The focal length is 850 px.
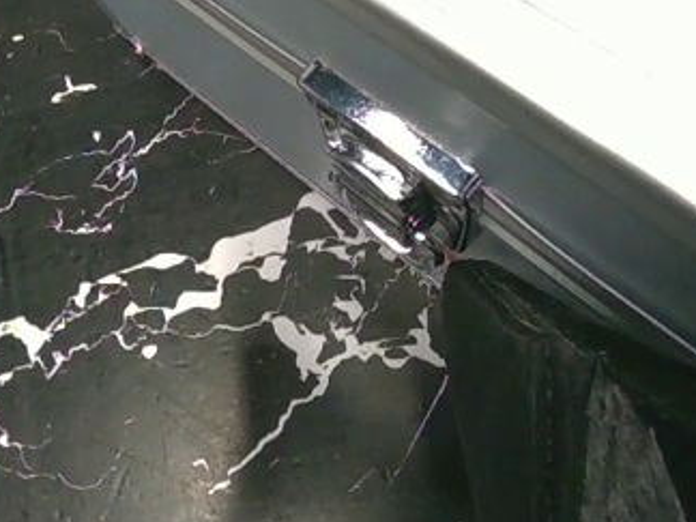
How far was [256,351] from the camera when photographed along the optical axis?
24.2 cm

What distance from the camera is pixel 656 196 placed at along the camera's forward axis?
8.7 centimetres

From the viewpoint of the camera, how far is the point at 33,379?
24.9cm

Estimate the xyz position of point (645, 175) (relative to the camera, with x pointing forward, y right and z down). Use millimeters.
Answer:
(86, 29, -9)

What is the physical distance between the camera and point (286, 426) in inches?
9.33

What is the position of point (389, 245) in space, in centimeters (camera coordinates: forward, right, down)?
(23.9, 1.1, -0.5)

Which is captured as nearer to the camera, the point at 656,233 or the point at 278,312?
the point at 656,233

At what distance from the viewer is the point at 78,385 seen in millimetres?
247

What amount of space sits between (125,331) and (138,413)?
2.4 centimetres

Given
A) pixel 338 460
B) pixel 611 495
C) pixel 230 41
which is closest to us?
pixel 611 495

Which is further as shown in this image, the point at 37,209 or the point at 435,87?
the point at 37,209

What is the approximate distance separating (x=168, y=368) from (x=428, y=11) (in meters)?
0.174

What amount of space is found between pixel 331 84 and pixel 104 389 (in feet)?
0.494

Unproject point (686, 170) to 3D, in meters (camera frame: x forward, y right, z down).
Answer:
(0.085, 0.032, -0.009)

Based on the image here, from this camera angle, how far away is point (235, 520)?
0.234 metres

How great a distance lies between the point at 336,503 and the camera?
23.1 centimetres

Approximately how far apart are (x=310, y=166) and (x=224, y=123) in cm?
5.1

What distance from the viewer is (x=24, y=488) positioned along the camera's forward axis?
0.243m

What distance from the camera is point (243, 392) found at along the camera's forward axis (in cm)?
24.1

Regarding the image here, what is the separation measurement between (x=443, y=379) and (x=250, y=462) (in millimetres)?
57

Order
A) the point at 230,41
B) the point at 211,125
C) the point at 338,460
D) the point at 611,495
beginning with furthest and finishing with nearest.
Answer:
1. the point at 211,125
2. the point at 338,460
3. the point at 230,41
4. the point at 611,495

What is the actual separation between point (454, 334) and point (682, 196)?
2.59 inches

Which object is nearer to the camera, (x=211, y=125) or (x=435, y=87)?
(x=435, y=87)
